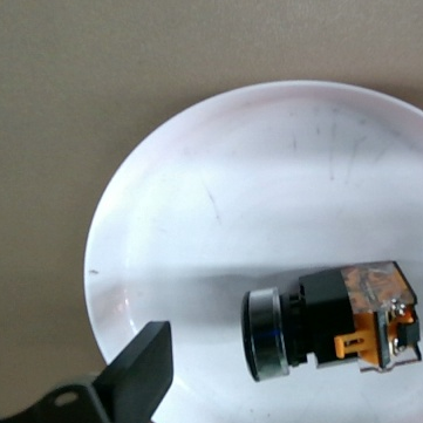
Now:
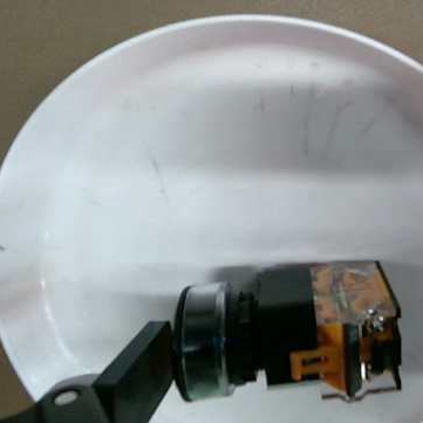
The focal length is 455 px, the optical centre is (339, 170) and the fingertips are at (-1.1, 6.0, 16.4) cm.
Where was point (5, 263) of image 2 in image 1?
[98, 283]
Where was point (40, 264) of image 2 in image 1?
[124, 282]
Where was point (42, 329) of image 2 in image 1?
[128, 333]
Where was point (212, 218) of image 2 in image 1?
[259, 235]
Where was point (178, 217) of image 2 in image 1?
[231, 237]
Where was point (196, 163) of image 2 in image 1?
[244, 193]
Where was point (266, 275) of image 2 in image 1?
[307, 279]
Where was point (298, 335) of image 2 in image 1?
[339, 323]
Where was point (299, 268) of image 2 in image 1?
[332, 271]
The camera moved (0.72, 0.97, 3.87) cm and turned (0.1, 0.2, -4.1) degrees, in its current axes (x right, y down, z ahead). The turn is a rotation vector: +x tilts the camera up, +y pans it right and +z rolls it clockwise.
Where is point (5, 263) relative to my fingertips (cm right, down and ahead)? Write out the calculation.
Same point in image 1: (98, 283)
Lens distortion: small
With the camera's turn undone = (98, 283) rotated by (-0.1, -0.2, 4.1) degrees = (88, 266)
Shift in x = 88 - 5 = 83 px
Pixels from centre = 88 - 339 = -251 px
Depth = (focal length * move right - pixels from centre * move ahead) / shift = (455 * 0.72 - (-251) * 3.87) / 83 = (327.6 - (-971.37)) / 83 = 1298.97 / 83 = 15.7 cm
Right of the camera ~ -11.7 cm
Down from the camera ~ 3.2 cm
From the fingertips = (right, down, depth) - fingertips = (-11.7, 3.2, 15.7) - (-1.1, 6.0, 16.4) = (-10.6, -2.8, -0.7) cm
If I closed now, would that point be between the fingertips? no
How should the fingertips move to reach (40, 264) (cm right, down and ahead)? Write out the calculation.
Same point in image 1: (124, 282)
Lens distortion: small
With the camera's turn undone = (124, 282) rotated by (-0.1, -0.2, 4.1) degrees = (114, 267)
Shift in x = 114 - 40 = 74 px
Pixels from centre = 114 - 339 = -225 px
Depth = (focal length * move right - pixels from centre * move ahead) / shift = (455 * 0.72 - (-225) * 3.87) / 74 = (327.6 - (-870.75)) / 74 = 1198.35 / 74 = 16.2 cm
Right of the camera ~ -10.8 cm
Down from the camera ~ 3.4 cm
From the fingertips = (right, down, depth) - fingertips = (-10.8, 3.4, 16.2) - (-1.1, 6.0, 16.4) = (-9.7, -2.6, -0.2) cm
If I closed now, would that point be between the fingertips? no
